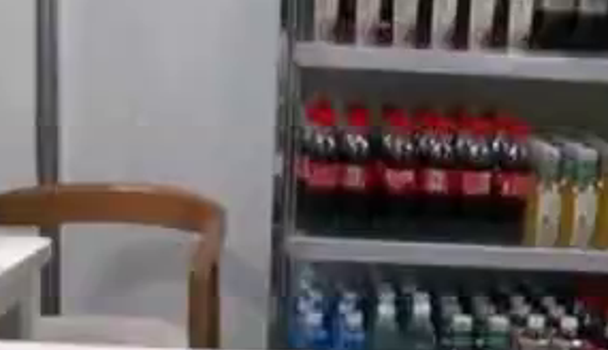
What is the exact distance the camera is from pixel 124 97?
187.8 cm

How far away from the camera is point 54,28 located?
186.3 cm

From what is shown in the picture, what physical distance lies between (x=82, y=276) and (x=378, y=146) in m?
1.019

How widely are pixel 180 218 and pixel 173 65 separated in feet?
1.569

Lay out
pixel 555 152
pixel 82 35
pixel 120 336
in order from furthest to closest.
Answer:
pixel 82 35 > pixel 120 336 > pixel 555 152

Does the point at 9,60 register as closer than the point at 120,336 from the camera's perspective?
No

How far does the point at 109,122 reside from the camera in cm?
188.7

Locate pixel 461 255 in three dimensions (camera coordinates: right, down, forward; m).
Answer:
(0.295, 0.151, 1.305)

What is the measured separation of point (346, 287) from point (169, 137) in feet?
2.209

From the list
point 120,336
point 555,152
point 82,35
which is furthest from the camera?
point 82,35

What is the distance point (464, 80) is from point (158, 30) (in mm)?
791

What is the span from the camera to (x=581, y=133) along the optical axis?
5.385 feet

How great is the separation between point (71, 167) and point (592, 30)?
1320 mm

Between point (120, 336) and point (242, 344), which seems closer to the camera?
point (120, 336)

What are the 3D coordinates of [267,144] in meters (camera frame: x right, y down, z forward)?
(-0.094, -0.078, 1.868)

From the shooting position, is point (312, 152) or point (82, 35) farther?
point (82, 35)

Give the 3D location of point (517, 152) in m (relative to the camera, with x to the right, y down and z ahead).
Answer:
(0.403, -0.041, 1.328)

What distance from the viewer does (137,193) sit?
1594mm

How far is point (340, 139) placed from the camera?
1333 mm

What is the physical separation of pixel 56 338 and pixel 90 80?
2.238ft

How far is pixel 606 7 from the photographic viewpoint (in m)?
1.329

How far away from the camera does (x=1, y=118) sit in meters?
1.894

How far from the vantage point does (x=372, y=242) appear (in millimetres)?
1304
